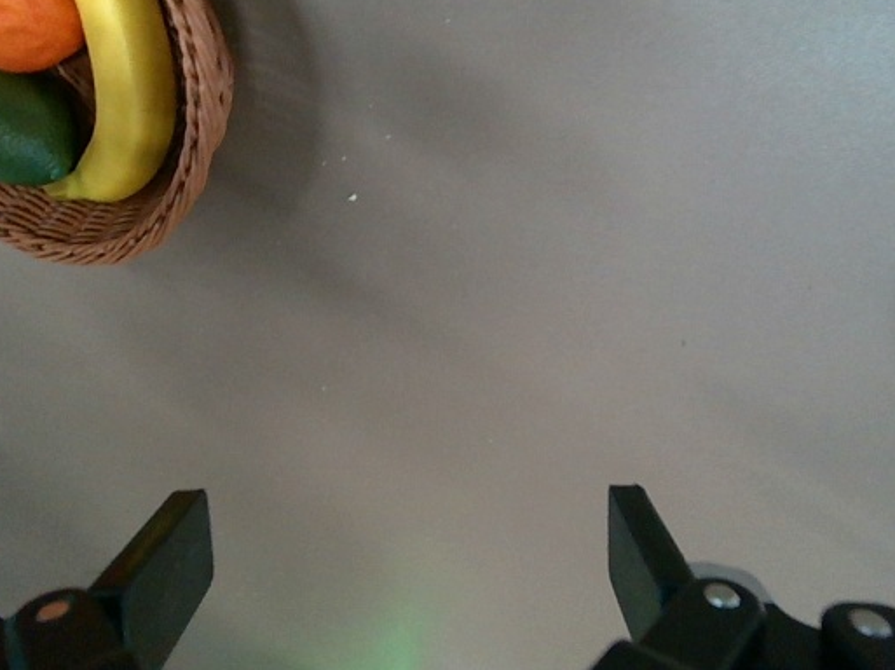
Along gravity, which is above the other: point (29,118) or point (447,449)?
Point (29,118).

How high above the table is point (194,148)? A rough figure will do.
7cm.

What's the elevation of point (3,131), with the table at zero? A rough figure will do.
7cm.

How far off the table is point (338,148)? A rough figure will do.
0cm.

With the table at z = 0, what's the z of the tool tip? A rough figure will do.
25cm.

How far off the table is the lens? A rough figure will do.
37cm.

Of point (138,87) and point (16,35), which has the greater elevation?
Point (16,35).

